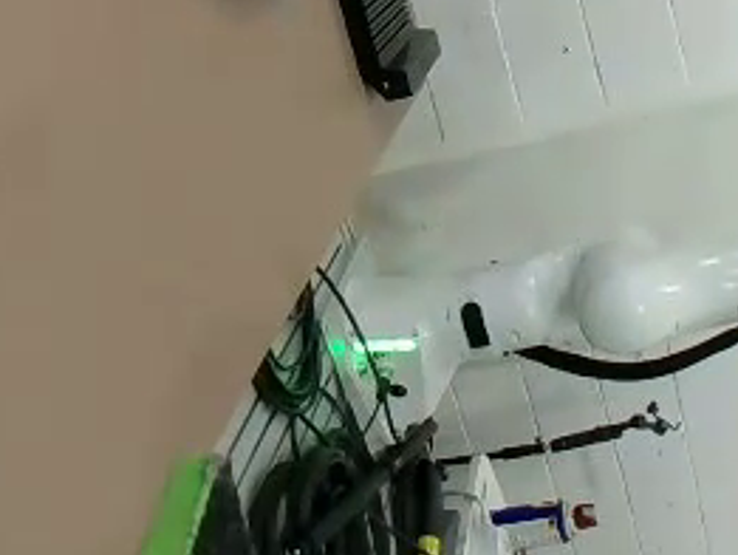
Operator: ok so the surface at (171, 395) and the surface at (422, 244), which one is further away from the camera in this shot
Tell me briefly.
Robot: The surface at (422, 244) is the more distant one.
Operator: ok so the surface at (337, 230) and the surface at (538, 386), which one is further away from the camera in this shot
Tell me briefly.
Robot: The surface at (538, 386) is the more distant one.
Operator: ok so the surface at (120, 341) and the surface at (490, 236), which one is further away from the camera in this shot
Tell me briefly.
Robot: The surface at (490, 236) is the more distant one.
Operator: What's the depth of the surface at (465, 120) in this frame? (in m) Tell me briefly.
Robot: It's roughly 2.29 m from the lens.
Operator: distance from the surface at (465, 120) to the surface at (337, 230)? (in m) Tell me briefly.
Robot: It comes to 1.46 m.
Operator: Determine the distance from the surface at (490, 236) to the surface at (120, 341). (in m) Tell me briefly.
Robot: Estimated: 1.82 m.
